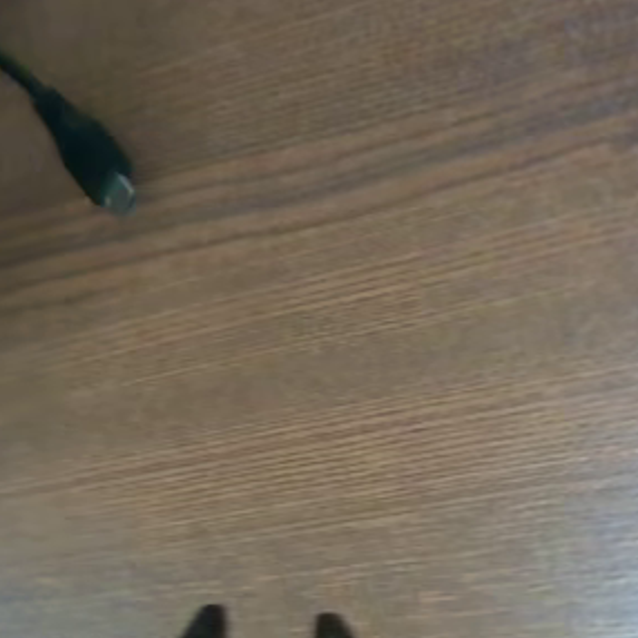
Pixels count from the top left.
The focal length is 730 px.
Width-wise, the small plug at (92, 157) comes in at 1.9 cm.
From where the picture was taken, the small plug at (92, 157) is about 25.4 cm away.
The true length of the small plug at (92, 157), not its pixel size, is 5.1 cm.
